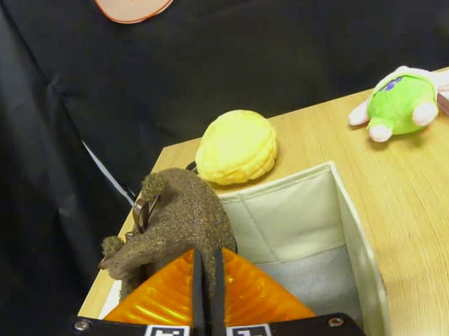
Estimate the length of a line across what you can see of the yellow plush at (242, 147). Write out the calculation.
True span ≈ 14.2 cm
Edges: (198, 147), (276, 147)
Apparent span = 276 - 198 = 78 px
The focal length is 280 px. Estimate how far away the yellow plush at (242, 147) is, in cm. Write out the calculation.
Depth = focal length * true span / apparent span = 280 * 14.2 / 78 = 51.0 cm
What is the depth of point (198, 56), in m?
0.754
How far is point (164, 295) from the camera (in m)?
0.094
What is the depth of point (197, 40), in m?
0.725
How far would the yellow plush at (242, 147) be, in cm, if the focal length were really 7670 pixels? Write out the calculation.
Depth = focal length * true span / apparent span = 7670 * 14.2 / 78 = 1396.3 cm
